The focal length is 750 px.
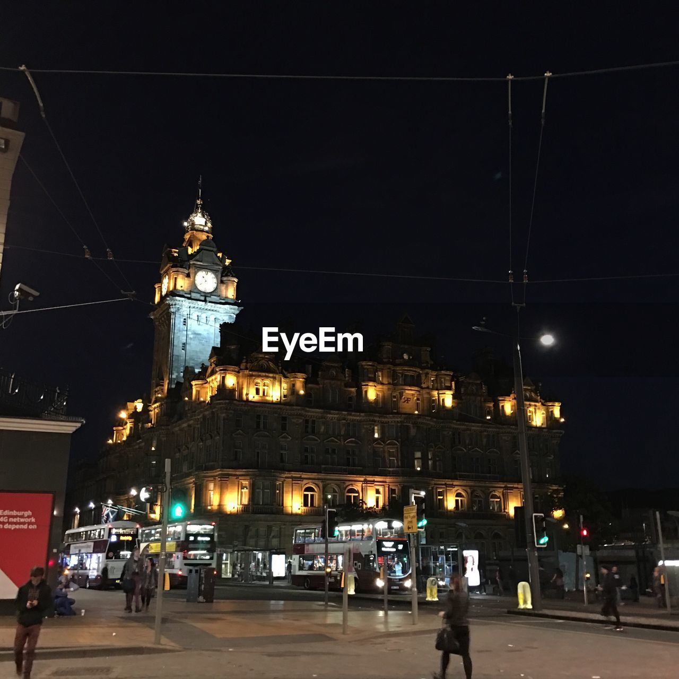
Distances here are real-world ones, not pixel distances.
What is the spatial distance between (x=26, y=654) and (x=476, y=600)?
27.9 metres

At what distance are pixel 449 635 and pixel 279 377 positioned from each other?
6611cm

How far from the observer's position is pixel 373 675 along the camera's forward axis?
1243 cm

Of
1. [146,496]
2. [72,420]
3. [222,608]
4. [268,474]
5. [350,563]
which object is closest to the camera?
[146,496]

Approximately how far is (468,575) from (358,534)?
21.9ft

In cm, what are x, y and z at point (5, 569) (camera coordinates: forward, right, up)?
(2047, -917, -632)

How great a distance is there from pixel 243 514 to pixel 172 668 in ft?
195

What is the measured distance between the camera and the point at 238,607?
28.4 m

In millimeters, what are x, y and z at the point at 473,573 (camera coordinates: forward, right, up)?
(42625, 7649, -13345)

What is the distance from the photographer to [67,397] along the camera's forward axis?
2455 centimetres

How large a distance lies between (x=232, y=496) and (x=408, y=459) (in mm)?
19457

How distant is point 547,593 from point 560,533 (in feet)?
143

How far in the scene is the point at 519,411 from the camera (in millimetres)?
28609

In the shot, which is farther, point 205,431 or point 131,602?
point 205,431

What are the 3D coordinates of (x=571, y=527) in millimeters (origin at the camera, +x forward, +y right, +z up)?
(76000, 23631, -19148)

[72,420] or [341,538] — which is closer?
[72,420]

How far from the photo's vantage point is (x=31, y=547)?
2091cm

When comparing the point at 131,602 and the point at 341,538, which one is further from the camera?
the point at 341,538

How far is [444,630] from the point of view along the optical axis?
1166 cm

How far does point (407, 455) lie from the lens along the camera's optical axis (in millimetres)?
79625

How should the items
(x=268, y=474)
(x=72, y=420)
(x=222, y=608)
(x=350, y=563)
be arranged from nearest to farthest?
(x=72, y=420), (x=222, y=608), (x=350, y=563), (x=268, y=474)

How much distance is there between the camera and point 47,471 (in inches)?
859

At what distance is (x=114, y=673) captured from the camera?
12578mm
